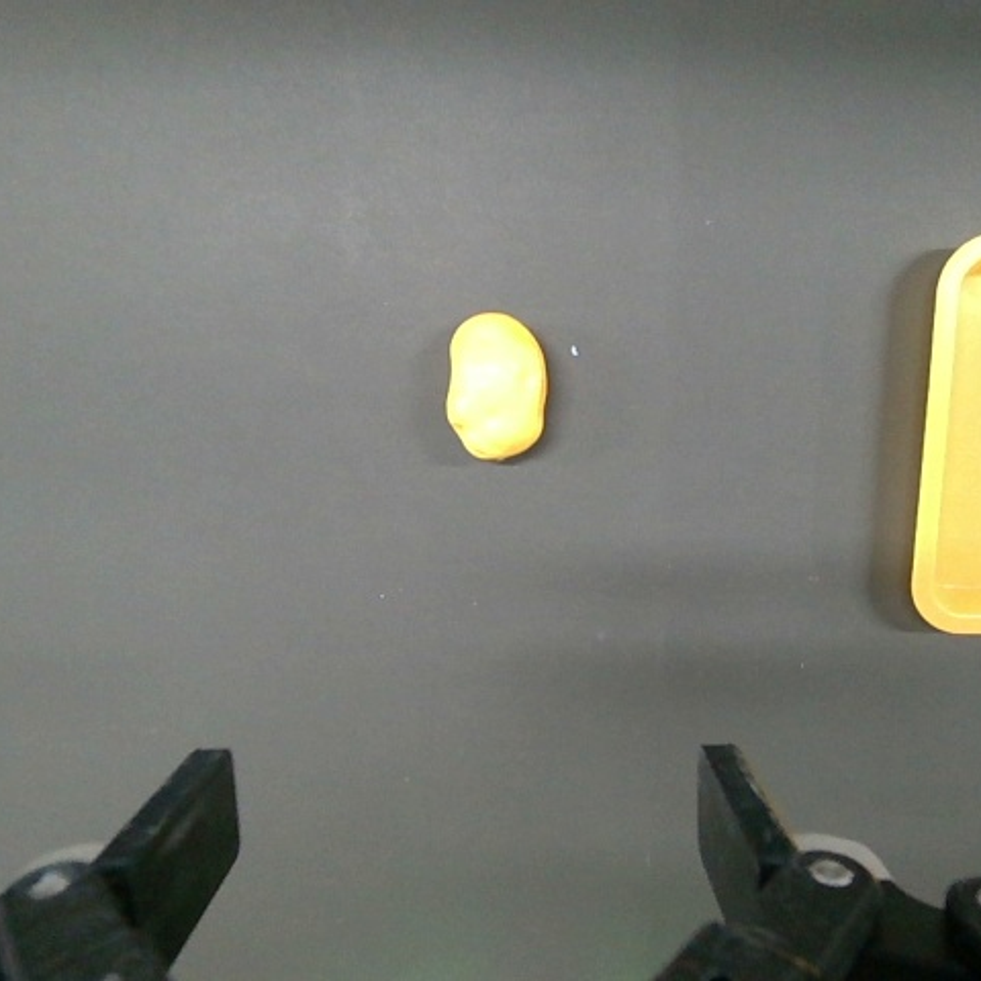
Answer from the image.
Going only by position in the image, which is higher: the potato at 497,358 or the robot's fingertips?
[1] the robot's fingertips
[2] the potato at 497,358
2

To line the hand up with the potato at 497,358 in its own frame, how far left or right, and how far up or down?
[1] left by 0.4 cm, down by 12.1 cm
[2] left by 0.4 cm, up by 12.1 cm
2

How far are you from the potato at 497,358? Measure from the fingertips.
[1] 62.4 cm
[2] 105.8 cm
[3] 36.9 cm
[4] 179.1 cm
3

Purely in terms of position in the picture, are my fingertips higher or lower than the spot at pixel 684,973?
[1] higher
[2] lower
1

